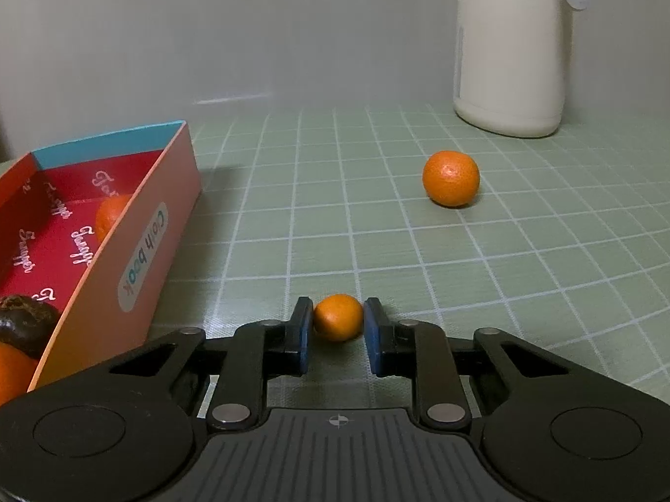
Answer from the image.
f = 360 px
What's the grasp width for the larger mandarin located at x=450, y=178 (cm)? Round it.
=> Just about 4 cm.
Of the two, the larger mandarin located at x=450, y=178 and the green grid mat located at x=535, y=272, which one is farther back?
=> The farther one is the larger mandarin.
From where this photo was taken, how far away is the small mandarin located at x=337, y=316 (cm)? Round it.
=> The small mandarin located at x=337, y=316 sits about 14 cm away.
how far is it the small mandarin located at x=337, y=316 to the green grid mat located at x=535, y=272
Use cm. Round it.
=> Approximately 12 cm.
